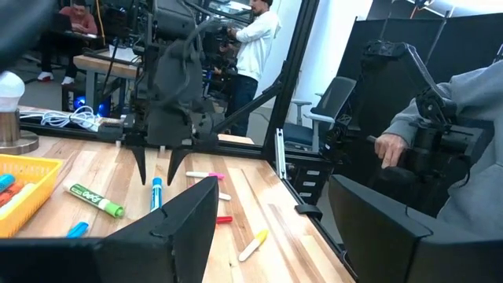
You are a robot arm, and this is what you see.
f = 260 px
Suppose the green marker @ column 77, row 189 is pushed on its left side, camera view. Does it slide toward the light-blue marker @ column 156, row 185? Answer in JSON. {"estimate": "yes"}
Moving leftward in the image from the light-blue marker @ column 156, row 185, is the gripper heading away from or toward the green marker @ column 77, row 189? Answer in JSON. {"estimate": "toward"}
